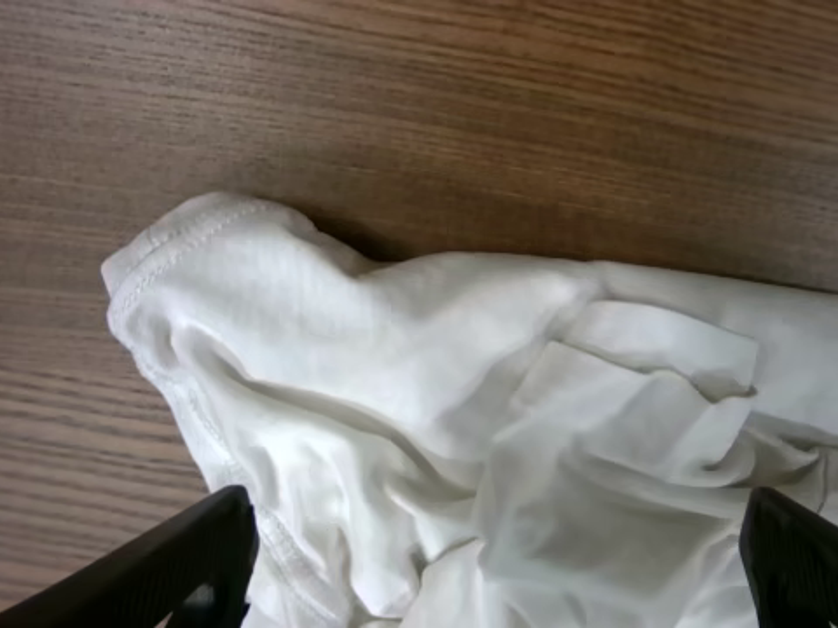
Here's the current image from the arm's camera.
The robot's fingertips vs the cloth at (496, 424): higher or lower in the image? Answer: In the image, the robot's fingertips appear lower than the cloth at (496, 424).
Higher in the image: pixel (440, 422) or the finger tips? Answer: In the image, pixel (440, 422) appears higher than the finger tips.
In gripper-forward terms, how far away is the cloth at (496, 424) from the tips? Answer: The cloth at (496, 424): 0.082 m.
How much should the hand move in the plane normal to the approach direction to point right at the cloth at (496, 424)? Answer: It's 0.002 m left and 0.043 m down in the gripper's frame.
